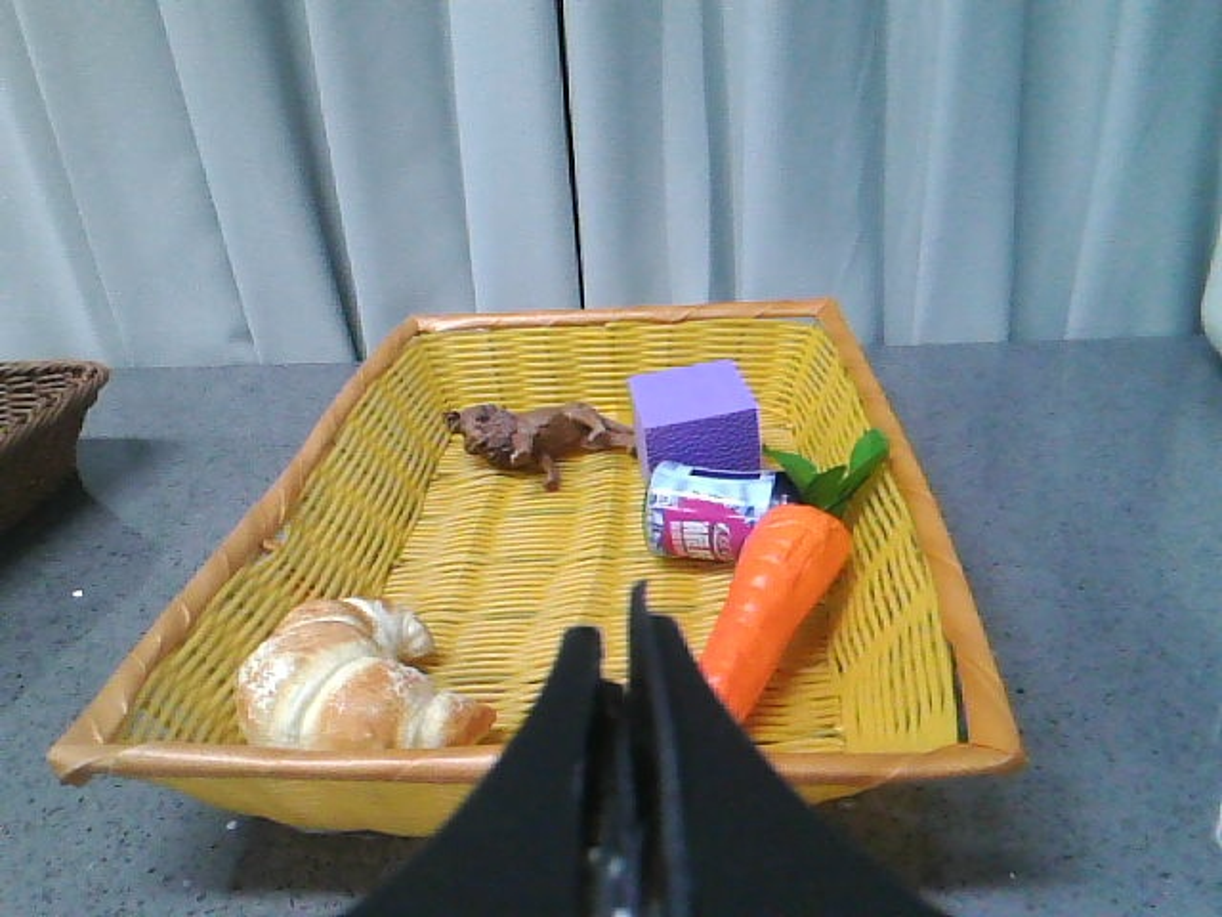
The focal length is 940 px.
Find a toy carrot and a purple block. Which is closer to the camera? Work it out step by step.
Toy carrot: at (795, 553), depth: about 37.9 cm
Purple block: at (697, 411), depth: about 47.9 cm
Compare the depths: 37.9 < 47.9
Closer to the camera: toy carrot
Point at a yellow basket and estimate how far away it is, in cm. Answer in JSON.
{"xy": [884, 692], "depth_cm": 33.6}
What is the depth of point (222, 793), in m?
0.30
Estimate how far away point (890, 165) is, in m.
0.70
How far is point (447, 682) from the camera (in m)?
0.40
